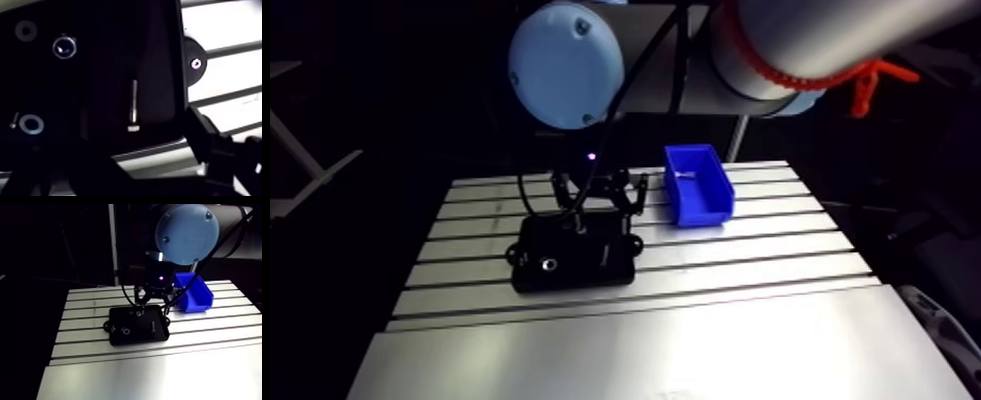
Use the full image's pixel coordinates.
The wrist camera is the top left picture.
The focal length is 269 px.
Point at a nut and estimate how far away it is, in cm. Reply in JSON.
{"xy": [66, 47], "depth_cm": 20.1}
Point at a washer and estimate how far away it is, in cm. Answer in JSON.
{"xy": [31, 123], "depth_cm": 24.2}
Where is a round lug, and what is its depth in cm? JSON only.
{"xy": [193, 63], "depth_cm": 21.1}
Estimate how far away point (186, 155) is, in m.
0.28
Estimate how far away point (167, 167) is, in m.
0.28
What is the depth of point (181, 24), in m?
0.19
